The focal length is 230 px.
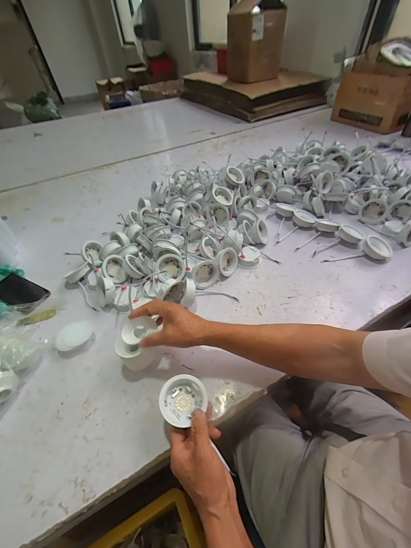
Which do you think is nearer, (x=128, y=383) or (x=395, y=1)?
(x=128, y=383)

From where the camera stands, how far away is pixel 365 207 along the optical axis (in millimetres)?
677

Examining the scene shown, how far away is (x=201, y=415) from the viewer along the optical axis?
0.324 meters

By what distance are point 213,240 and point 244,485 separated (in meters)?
0.525

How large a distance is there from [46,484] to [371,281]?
723mm

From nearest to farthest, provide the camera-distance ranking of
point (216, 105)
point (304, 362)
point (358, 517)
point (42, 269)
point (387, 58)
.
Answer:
point (358, 517) < point (304, 362) < point (42, 269) < point (387, 58) < point (216, 105)

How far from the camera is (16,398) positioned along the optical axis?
42.6 cm

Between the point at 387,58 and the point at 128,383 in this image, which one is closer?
the point at 128,383

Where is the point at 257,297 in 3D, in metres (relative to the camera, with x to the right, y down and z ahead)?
(0.122, 0.056, 0.537)

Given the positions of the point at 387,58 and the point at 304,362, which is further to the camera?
the point at 387,58

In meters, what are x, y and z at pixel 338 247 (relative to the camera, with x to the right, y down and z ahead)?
(0.359, -0.071, 0.620)

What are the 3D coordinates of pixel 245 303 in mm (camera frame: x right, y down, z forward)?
(91, 69, 527)

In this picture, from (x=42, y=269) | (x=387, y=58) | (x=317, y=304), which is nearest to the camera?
(x=317, y=304)

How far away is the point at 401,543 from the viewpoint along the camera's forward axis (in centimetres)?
19.1

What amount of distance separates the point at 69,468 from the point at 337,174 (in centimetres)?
98.4

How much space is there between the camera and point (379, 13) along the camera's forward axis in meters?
1.062

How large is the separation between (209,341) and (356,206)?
0.655 m

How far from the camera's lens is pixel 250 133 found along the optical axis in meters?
1.343

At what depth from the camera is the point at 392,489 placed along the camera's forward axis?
0.746ft

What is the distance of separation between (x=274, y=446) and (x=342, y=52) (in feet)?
6.745

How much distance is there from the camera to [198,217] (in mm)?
691

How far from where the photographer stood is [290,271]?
58.4cm

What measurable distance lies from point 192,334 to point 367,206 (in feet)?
2.151
